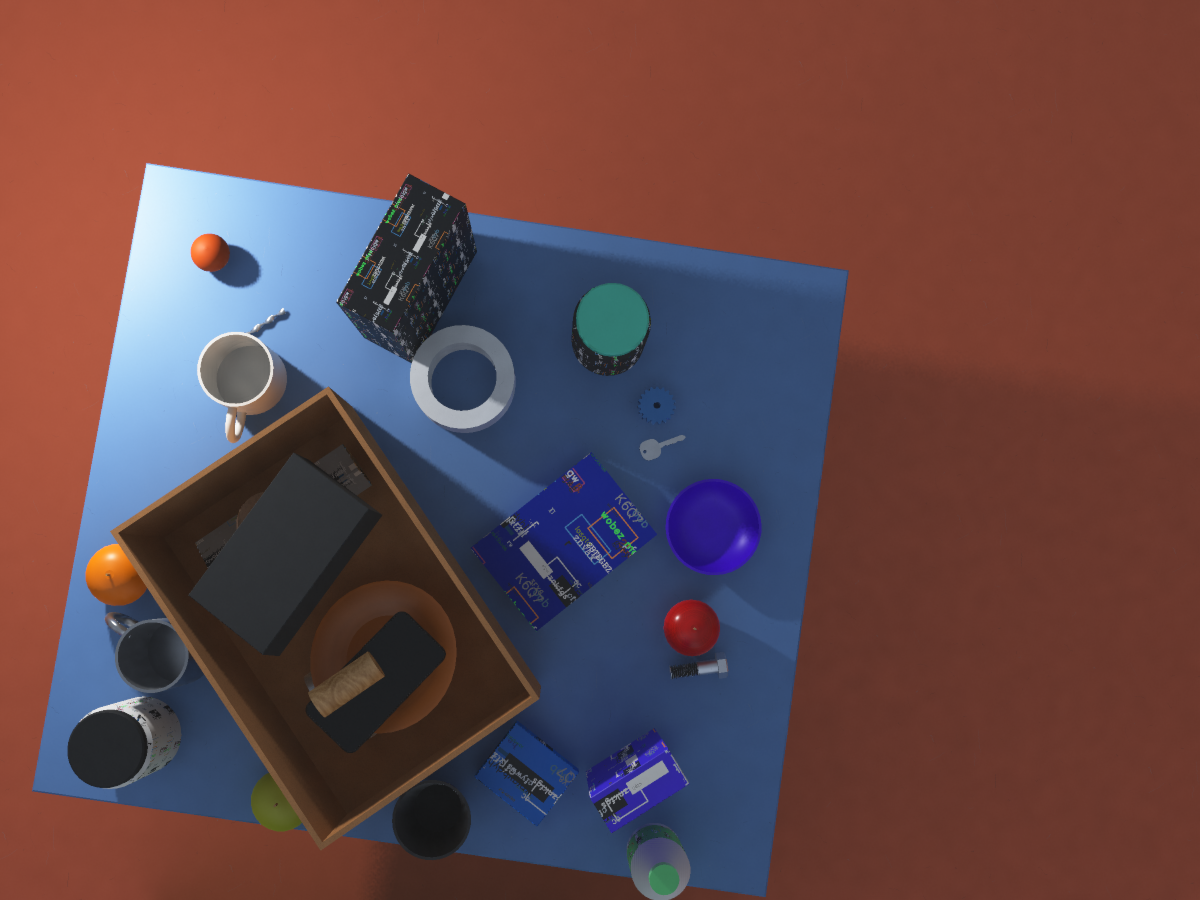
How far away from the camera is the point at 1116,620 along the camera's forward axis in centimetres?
226.8

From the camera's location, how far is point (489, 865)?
7.223 ft

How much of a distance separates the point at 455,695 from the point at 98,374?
3.323 feet

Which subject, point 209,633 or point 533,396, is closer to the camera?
point 209,633

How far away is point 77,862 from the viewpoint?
218.2 centimetres

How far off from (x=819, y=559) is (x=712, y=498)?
712 millimetres

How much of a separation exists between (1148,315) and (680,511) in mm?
1125

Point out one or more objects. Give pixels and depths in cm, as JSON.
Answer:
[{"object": "mug", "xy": [151, 654], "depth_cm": 156.4}]

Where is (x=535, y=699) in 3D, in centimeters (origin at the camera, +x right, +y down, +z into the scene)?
(-6.4, 24.9, 140.9)

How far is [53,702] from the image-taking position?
1559mm

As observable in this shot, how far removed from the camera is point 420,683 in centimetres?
148.1

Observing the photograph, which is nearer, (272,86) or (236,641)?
(236,641)

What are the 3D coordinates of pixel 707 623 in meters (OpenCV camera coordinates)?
(0.117, 0.189, 1.536)

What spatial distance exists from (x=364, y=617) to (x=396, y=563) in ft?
0.265

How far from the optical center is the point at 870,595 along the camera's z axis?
88.94 inches

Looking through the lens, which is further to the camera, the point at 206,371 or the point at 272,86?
the point at 272,86

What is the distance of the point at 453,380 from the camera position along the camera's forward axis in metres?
1.606

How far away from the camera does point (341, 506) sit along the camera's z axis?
4.621 ft
